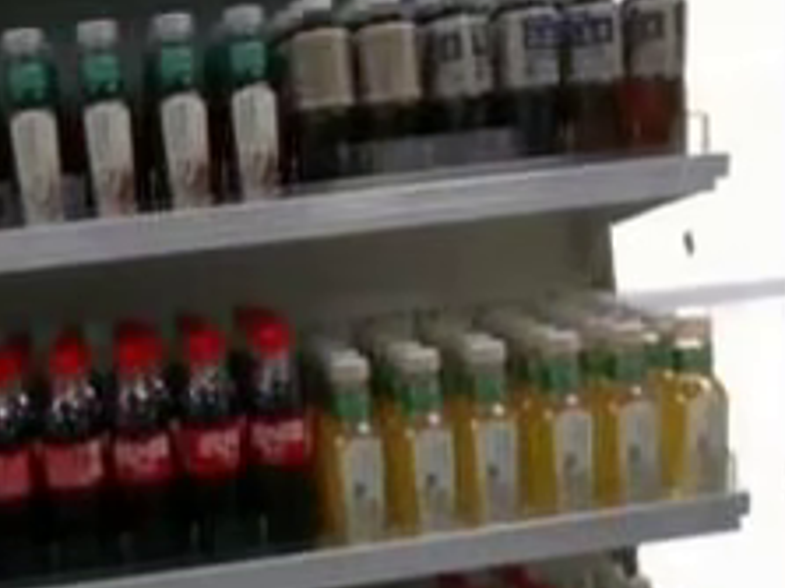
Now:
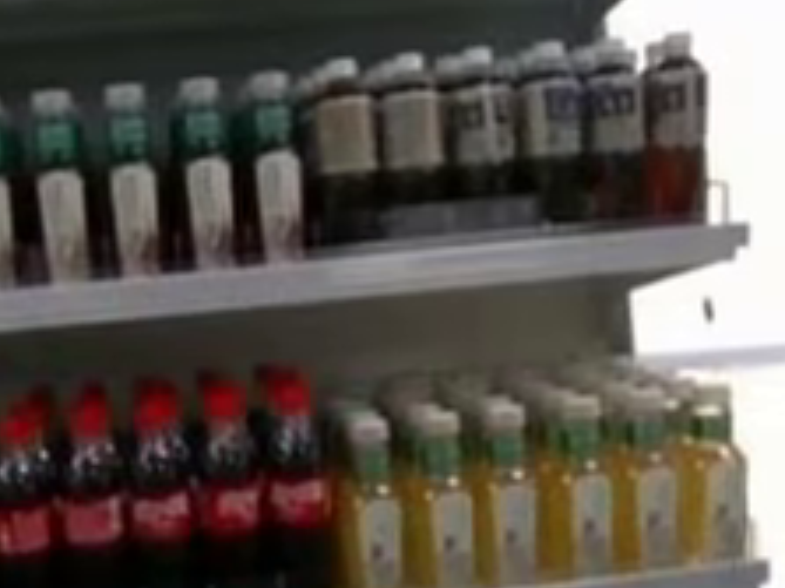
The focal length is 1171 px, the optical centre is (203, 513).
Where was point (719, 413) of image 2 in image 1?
[700, 346]
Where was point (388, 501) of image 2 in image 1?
[370, 440]
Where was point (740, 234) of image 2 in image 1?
[720, 164]
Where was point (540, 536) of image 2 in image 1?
[522, 473]
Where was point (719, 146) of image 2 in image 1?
[697, 77]
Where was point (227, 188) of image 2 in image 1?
[202, 125]
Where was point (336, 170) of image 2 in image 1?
[313, 106]
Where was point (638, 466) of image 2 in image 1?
[619, 400]
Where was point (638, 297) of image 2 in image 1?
[619, 230]
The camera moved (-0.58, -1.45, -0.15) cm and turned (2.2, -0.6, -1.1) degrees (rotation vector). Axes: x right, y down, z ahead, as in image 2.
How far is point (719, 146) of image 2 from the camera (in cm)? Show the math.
Same point in image 1: (697, 77)
Lens distortion: small
Corrected for the turn = (697, 77) rotated by (-2.2, 0.6, 1.1) degrees = (713, 135)
Parallax in y = 135 − 146 = -11 px
Pixels from centre = 135 − 513 = -378 px
Depth = (focal length × move down − pixels from centre × move ahead) / parallax = (1171 × (-1.45) − (-378) × (-0.15)) / (-11) = (-1697.95 − 56.7) / (-11) = -1754.65 / (-11) = 159.5 cm
